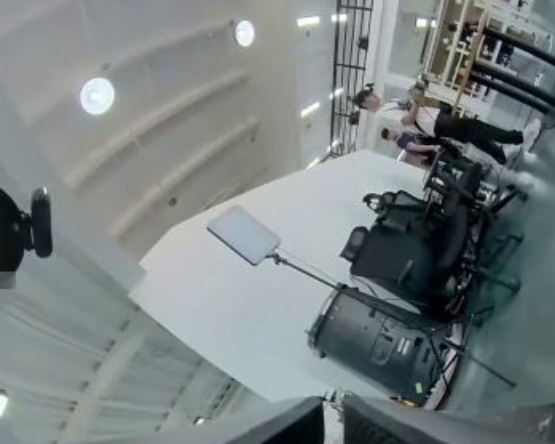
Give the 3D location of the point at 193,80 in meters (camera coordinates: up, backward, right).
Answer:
(3.622, -6.057, -2.190)

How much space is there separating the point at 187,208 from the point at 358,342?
6571 mm

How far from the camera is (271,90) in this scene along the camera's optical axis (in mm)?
7414

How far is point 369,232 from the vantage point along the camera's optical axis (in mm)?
2075

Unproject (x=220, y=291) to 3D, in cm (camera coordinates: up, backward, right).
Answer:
(-58.0, -204.1, -50.3)

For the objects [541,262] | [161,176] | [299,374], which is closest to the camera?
[541,262]

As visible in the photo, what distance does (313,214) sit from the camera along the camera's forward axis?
330.6cm

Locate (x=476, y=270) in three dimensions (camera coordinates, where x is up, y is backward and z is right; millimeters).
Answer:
(-273, -1282, 1351)

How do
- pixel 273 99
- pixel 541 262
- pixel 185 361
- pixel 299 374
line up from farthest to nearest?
pixel 273 99
pixel 185 361
pixel 299 374
pixel 541 262

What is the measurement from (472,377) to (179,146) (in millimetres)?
7239

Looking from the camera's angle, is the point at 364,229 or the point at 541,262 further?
the point at 364,229

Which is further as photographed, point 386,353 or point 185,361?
point 185,361

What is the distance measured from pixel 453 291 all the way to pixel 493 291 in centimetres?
53.3

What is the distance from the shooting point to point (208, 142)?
23.386 feet

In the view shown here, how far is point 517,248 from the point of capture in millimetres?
1126

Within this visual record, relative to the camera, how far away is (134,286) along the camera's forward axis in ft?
6.417

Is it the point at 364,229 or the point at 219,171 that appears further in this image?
the point at 219,171

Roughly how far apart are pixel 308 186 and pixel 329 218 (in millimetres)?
969

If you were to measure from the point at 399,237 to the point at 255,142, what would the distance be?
744.7cm

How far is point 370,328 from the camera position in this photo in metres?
1.511

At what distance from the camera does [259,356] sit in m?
1.484

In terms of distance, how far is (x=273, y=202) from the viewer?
3.743 metres

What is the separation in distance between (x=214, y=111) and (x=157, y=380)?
6.671 meters
